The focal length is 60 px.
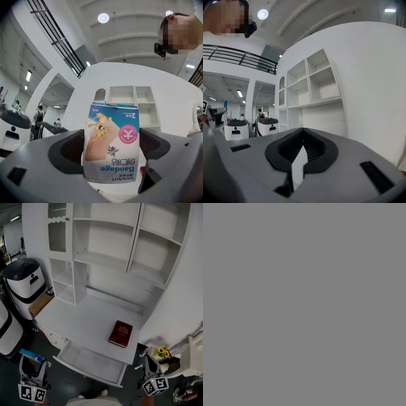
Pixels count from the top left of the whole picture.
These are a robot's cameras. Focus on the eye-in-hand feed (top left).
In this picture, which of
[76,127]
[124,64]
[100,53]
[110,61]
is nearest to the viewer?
[76,127]

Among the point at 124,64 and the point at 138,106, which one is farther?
the point at 124,64

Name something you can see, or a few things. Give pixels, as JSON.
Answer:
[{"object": "bandage box", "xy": [111, 134]}]

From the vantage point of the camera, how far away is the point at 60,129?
921 mm

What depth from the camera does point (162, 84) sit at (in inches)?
34.36

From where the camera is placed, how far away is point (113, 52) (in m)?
3.665

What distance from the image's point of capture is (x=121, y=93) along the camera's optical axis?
3.590 ft

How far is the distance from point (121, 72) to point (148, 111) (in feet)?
4.017

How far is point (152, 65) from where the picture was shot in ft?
11.267

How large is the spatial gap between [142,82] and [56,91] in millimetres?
3654

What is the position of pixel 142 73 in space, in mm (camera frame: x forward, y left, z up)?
(1214, -1007, 719)

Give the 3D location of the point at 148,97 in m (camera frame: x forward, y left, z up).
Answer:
(0.852, -0.806, 0.073)

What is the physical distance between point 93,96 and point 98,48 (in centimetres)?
439.6

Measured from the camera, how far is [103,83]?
1527 mm

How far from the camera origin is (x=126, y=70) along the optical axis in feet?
4.840

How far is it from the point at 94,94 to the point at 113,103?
0.368 meters

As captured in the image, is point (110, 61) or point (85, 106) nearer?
point (85, 106)

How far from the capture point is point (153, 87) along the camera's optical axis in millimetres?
936
